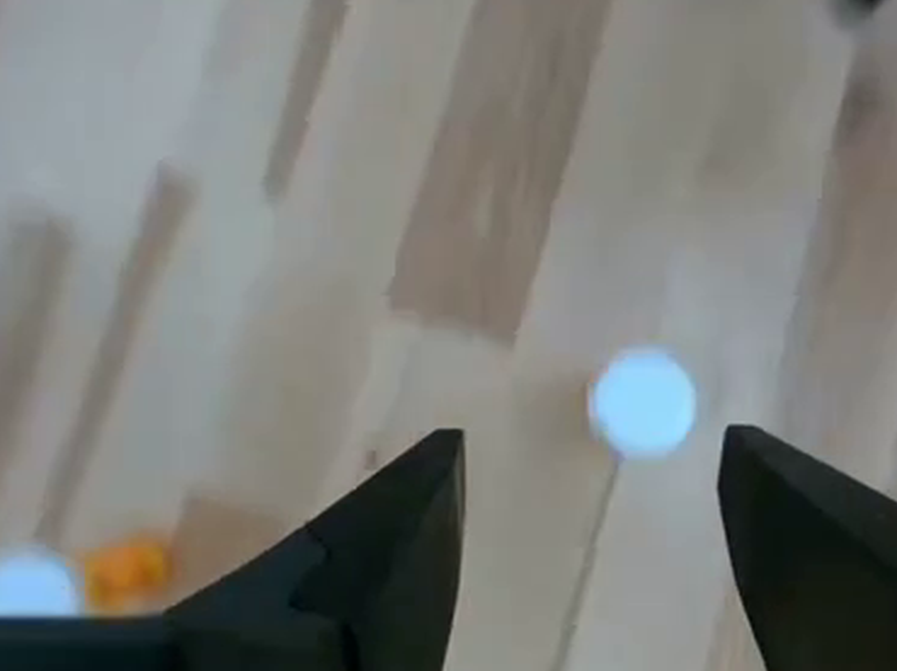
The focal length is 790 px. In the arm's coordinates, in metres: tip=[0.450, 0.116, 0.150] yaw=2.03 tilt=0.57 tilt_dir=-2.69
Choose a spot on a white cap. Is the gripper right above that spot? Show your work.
White cap: pixel (641, 403)
Where the gripper would land: (551, 480)
Offset right in the picture: about 0.020 m
Offset up in the picture: about 0.018 m
Picture right, in the arm's axes = (cos(yaw), sin(yaw)) = (cos(2.03), sin(2.03)) = (-0.443, 0.896)
Picture up, in the arm's axes = (-sin(yaw), cos(yaw)) = (-0.896, -0.443)
Move = offset right * picture right + offset up * picture up = 0.020 * (-0.443, 0.896) + 0.018 * (-0.896, -0.443) = (-0.025, 0.010) m
Goal = tip + move = (0.450, 0.116) + (-0.025, 0.010) = (0.425, 0.126) m
Length of the move = sqrt((-0.025)^2 + 0.010^2) = 0.027 m
Lined up (within 0.02 m)? 0.027 >= 0.02, so no
